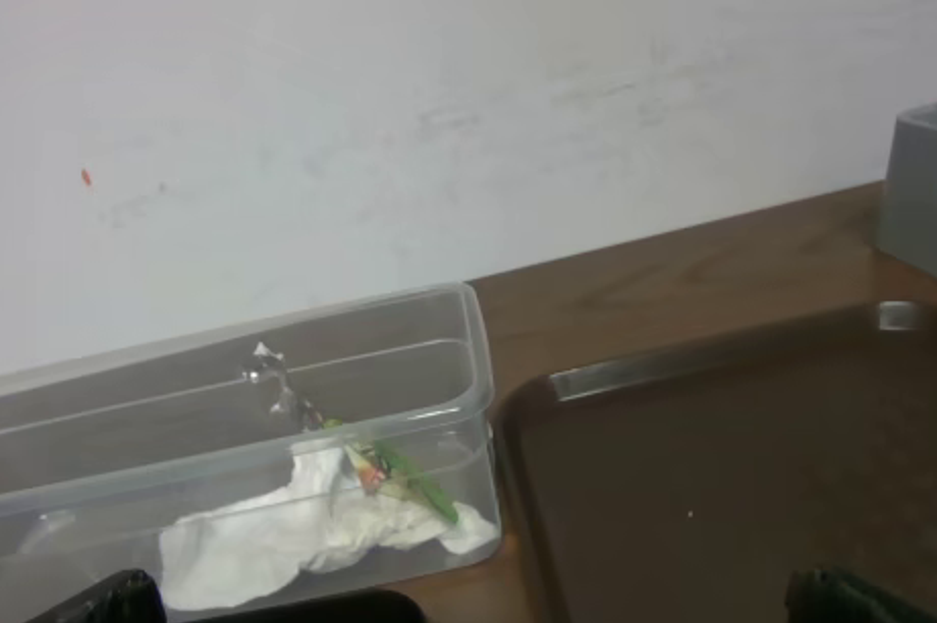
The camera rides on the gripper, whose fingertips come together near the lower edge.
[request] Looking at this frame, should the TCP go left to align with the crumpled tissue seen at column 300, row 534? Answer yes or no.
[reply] Yes.
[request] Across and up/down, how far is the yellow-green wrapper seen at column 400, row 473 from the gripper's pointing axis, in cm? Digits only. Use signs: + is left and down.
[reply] [3.4, 10.0]
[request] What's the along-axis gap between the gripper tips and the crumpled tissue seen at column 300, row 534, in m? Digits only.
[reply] 0.172
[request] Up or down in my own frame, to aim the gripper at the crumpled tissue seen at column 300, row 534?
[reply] down
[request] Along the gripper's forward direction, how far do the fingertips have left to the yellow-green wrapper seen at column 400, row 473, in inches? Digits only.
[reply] 6.8
